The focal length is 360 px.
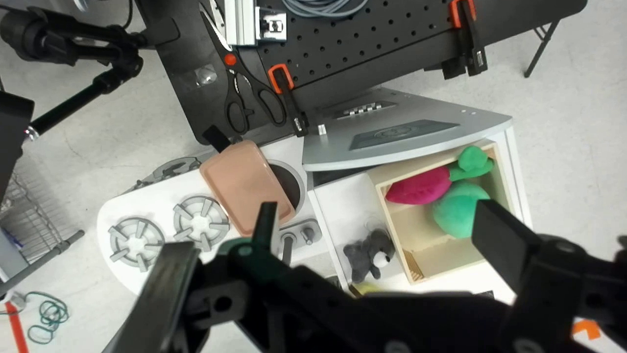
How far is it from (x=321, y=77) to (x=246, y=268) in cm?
45.5

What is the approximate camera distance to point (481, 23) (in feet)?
1.658

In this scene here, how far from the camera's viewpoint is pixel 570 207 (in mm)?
1329

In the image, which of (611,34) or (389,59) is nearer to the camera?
(389,59)

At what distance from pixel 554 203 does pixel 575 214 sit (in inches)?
3.83

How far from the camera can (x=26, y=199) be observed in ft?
4.428

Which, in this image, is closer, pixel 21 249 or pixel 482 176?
pixel 482 176

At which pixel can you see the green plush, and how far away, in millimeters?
(457, 211), 397 millimeters

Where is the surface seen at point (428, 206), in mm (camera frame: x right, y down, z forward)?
(149, 38, 461)

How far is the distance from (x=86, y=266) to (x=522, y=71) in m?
1.803

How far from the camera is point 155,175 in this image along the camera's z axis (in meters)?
0.937

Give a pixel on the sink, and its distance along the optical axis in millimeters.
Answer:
[287, 181], 852 millimeters

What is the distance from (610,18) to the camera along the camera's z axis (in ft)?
3.786

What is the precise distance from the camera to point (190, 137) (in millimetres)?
1309

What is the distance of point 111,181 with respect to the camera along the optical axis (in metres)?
1.367

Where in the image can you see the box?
[396, 236]

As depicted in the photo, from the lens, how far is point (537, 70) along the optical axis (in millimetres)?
1202

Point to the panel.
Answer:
[470, 124]

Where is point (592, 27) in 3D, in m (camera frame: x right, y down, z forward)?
(0.907, -0.482, 1.163)

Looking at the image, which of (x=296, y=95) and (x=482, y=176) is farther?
(x=296, y=95)

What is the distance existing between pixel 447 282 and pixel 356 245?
0.140 m
